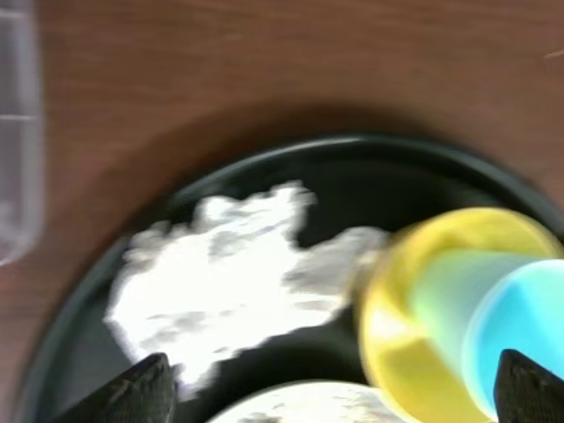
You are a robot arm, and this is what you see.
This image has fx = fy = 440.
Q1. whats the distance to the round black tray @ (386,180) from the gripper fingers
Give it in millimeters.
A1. ~172 mm

